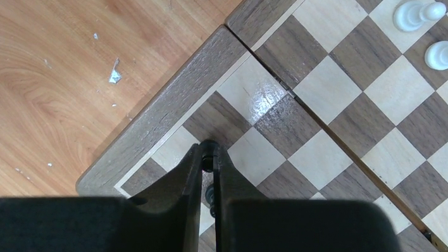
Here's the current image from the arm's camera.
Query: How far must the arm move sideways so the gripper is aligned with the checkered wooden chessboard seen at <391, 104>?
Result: Right: 107mm
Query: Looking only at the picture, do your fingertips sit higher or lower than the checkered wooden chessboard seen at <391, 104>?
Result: Lower
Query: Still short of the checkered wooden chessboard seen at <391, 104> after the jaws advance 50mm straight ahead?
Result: No
